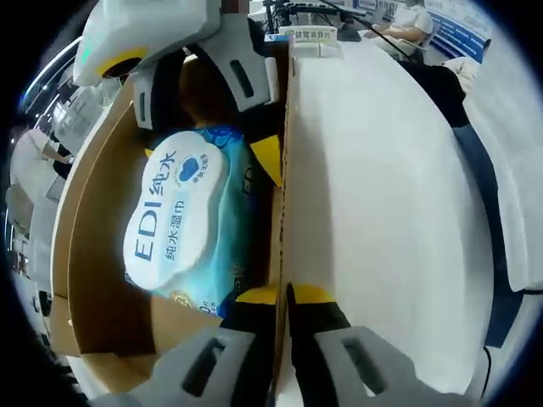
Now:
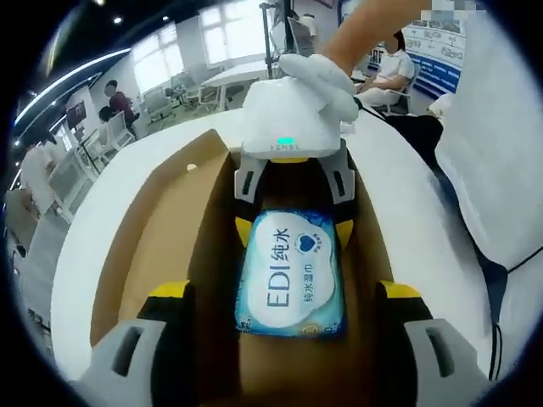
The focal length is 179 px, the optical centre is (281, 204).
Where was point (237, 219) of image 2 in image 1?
[146, 151]
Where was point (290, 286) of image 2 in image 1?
[156, 231]
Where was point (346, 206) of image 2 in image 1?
[269, 117]
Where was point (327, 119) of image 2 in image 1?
out of view
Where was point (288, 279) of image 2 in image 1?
[156, 221]
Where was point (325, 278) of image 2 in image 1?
[196, 223]
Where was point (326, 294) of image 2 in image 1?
[192, 251]
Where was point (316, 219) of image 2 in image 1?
[223, 137]
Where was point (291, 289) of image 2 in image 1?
[156, 236]
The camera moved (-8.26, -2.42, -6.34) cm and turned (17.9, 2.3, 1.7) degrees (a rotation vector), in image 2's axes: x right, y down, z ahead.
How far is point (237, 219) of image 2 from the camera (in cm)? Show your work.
Match in image 1: (146, 151)
Lens distortion: too large to triangulate
Estimated depth ≈ 19.6 cm
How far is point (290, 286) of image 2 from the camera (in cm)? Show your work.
Match in image 1: (156, 231)
Lens distortion: too large to triangulate
Estimated depth ≈ 13.5 cm
